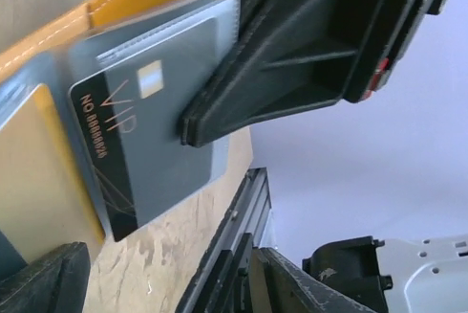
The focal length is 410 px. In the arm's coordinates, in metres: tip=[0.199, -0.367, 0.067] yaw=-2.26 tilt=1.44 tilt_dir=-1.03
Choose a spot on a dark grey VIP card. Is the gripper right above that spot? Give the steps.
Dark grey VIP card: at (159, 145)
Spot straight below the gripper: (35, 262)
Gap right in the image ≈ -0.014 m (measured parallel to the ground, though from here the point appears right of the landing spot)
Gap up in the image ≈ 0.036 m
Image right, in the arm's axes = (cos(yaw), sin(yaw)) = (cos(-2.26), sin(-2.26)) = (-0.636, -0.772)
Image up, in the arm's axes = (-sin(yaw), cos(yaw)) = (0.772, -0.636)
Move = gap right × image right + gap up × image up = -0.014 × (-0.636, -0.772) + 0.036 × (0.772, -0.636) = (0.037, -0.012) m
Goal = tip + move = (0.199, -0.367) + (0.037, -0.012) = (0.236, -0.379) m
Distance to move = √(0.037² + (-0.012)²) = 0.039 m
Lined up (within 0.02 m)? 0.039 ≥ 0.02, so no
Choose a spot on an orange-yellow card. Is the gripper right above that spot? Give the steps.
Orange-yellow card: at (15, 172)
Spot straight below the gripper: (35, 262)
Gap right in the image ≈ -0.056 m
Gap up in the image ≈ 0.012 m
Image right, in the arm's axes = (cos(yaw), sin(yaw)) = (cos(-2.26), sin(-2.26)) = (-0.636, -0.772)
Image up, in the arm's axes = (-sin(yaw), cos(yaw)) = (0.772, -0.636)
Move = gap right × image right + gap up × image up = -0.056 × (-0.636, -0.772) + 0.012 × (0.772, -0.636) = (0.045, 0.036) m
Goal = tip + move = (0.199, -0.367) + (0.045, 0.036) = (0.244, -0.331) m
Distance to move = √(0.045² + 0.036²) = 0.058 m
Lined up (within 0.02 m)? 0.058 ≥ 0.02, so no
